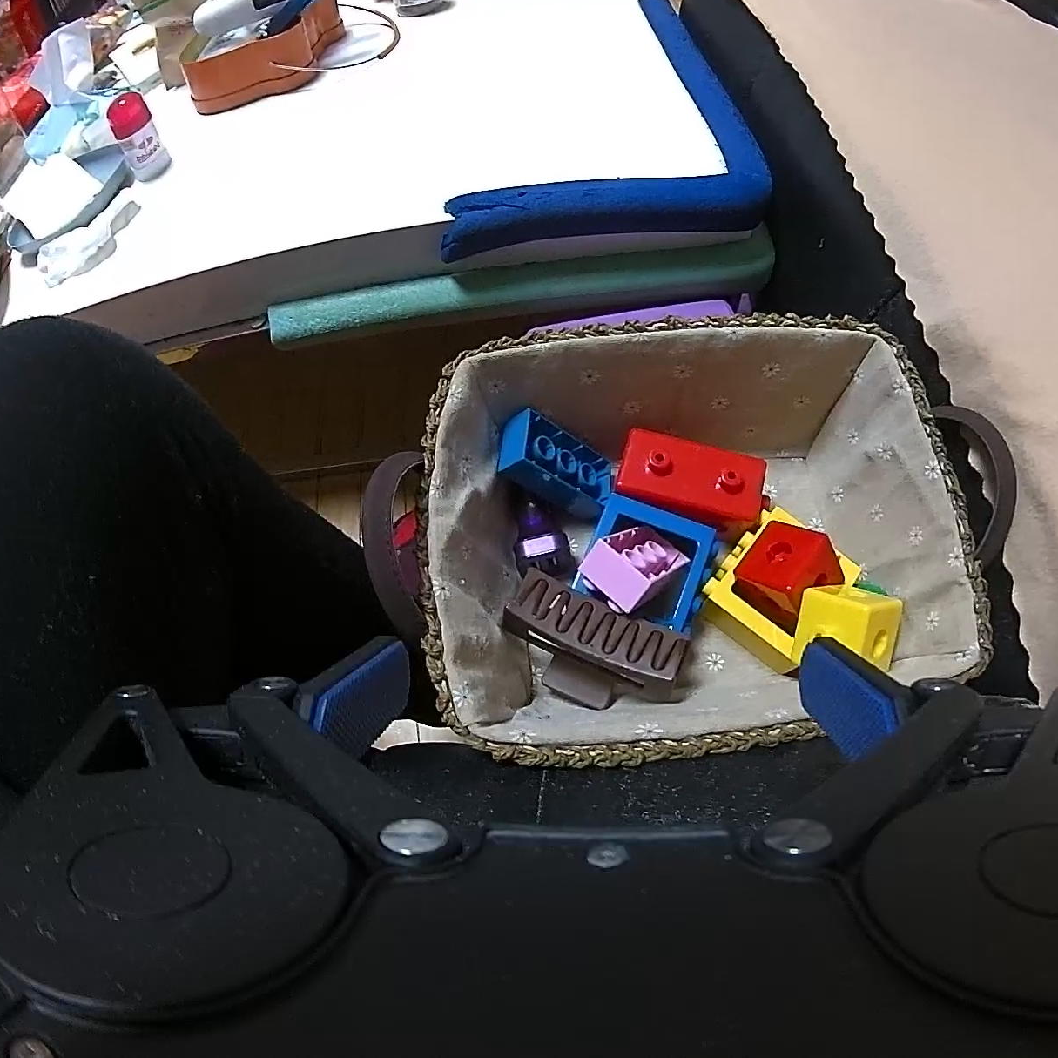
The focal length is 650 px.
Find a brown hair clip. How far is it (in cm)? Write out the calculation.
Location: (597, 636)
Endpoints: (514, 597), (683, 668)
Size in pixels = sqrt((683 - 514)^2 + (668 - 597)^2) = 183 px
Physical size: about 7.8 cm
Depth = focal length * physical size / size in pixels = 650 * 7.8 / 183 = 27.7 cm
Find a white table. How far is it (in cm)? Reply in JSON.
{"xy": [427, 127], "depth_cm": 40.9}
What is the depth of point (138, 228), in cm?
37.0
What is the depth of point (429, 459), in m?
0.26
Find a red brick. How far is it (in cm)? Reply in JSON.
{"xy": [690, 474], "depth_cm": 31.4}
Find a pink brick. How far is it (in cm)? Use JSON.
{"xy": [633, 566], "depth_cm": 27.3}
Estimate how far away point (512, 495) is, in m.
0.32
